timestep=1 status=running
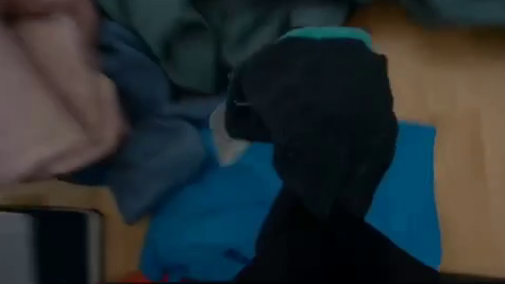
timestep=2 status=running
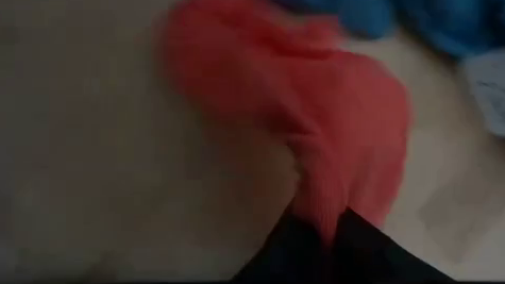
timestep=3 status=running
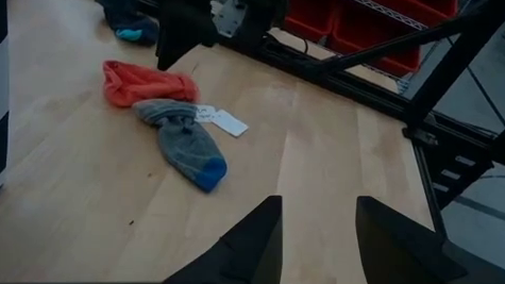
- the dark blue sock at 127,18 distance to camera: 0.589 meters
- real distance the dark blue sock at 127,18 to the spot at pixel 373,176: 0.471 meters
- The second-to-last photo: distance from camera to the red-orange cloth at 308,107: 0.113 meters
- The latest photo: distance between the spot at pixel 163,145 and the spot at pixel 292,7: 1.729 meters
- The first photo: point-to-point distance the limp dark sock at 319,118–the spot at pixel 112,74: 0.211 meters
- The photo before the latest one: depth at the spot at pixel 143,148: 0.144 meters
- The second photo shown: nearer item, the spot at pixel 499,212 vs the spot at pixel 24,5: the spot at pixel 24,5
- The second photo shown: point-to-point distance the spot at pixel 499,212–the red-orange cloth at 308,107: 0.148 meters
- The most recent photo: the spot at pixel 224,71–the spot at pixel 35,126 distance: 0.295 meters
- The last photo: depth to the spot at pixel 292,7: 1.937 meters
